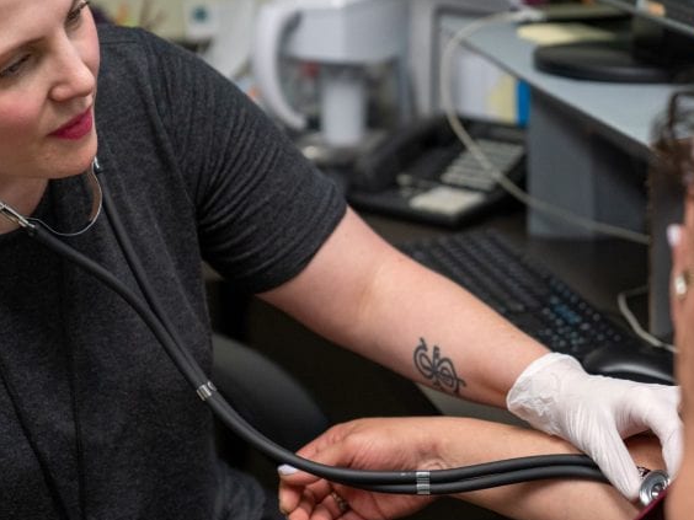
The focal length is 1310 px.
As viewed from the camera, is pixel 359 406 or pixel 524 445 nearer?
pixel 524 445

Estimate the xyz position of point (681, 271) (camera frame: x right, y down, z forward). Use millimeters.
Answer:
(211, 7, 830)

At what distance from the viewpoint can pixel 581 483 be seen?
110cm

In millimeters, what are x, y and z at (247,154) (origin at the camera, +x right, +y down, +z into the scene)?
(-100, -107, 1324)

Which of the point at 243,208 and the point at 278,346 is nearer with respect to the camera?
the point at 243,208

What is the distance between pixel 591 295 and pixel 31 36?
81 centimetres

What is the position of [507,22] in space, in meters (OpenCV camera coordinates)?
(0.24, -0.36, 1.99)

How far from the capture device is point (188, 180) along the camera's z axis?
130 centimetres

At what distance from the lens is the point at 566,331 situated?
1.43m

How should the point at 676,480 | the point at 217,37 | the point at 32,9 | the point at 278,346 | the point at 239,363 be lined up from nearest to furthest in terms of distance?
the point at 676,480 < the point at 32,9 < the point at 239,363 < the point at 278,346 < the point at 217,37

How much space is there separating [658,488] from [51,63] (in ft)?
1.99

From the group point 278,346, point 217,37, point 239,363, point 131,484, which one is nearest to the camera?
point 131,484

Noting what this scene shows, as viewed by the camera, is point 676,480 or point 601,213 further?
point 601,213

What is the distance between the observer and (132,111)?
4.18 feet

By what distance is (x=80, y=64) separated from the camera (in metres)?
1.09

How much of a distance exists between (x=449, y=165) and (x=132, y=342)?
88cm

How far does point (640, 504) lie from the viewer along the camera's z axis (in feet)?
3.48

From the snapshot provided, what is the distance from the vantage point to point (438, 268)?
164 centimetres

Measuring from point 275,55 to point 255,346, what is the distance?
0.47 metres

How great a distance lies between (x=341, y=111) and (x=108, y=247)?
0.95m

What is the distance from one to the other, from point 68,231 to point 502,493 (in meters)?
0.47

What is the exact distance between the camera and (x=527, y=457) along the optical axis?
3.71ft

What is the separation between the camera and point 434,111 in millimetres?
2199
